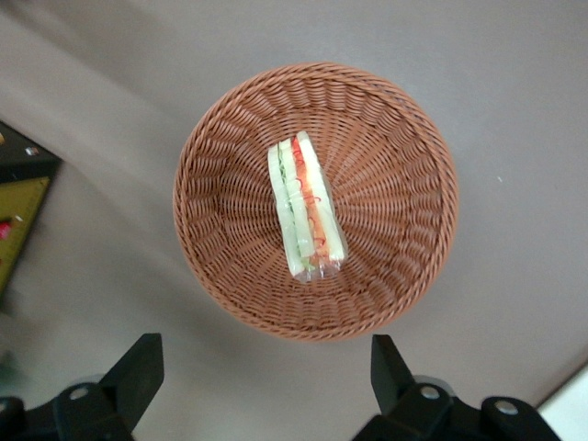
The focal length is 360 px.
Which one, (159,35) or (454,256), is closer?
(159,35)

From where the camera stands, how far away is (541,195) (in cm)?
39.7

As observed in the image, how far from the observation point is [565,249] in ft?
1.345

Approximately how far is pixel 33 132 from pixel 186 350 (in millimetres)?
332

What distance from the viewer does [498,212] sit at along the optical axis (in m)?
0.406

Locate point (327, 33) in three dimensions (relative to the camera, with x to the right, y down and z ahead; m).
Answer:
(0.033, -0.202, 0.373)

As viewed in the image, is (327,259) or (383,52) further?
(383,52)

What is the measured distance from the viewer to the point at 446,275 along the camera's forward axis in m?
0.429

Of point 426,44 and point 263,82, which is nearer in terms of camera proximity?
point 263,82

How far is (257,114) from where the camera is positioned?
1.238ft

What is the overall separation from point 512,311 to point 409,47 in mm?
333

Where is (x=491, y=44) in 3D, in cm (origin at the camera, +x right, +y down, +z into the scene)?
(20.1, -18.6, 36.4)

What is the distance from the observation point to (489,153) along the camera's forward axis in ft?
1.280

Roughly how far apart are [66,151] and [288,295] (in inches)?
12.56

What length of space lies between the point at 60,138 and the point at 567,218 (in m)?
0.597

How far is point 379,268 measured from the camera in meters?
0.418

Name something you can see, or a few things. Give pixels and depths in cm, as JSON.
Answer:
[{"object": "basket", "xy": [211, 253], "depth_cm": 41.0}, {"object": "sandwich", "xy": [306, 207], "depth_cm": 32.5}]

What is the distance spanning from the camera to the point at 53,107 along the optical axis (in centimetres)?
41.4
